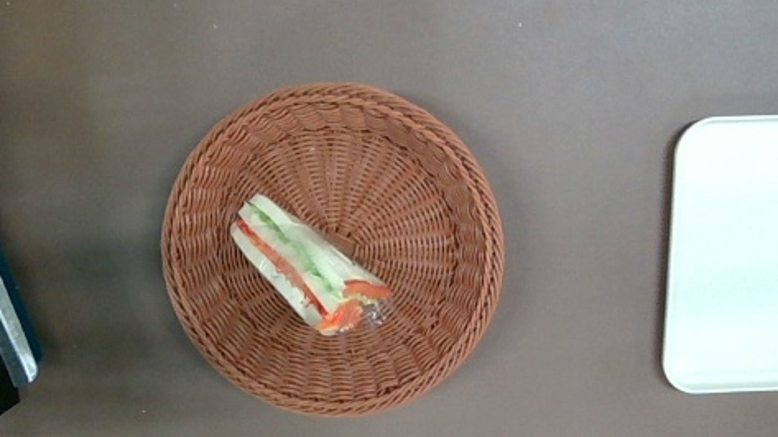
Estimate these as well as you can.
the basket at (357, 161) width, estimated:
11.4 inches.
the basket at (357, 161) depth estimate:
22.3 inches.
